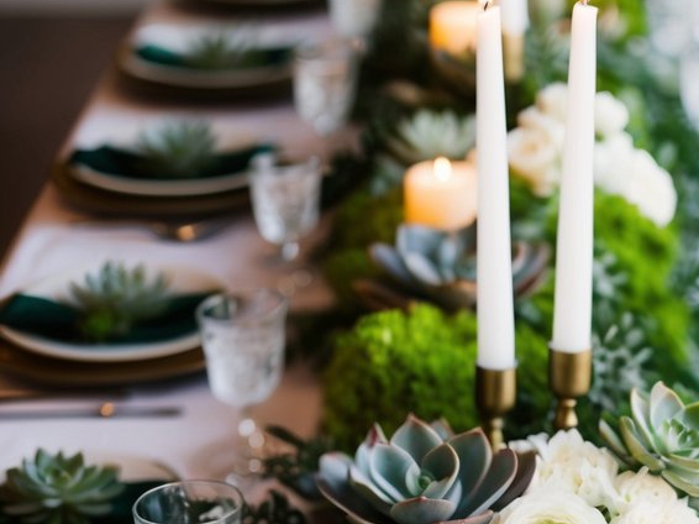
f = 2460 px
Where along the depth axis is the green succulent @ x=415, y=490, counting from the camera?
5.5 feet
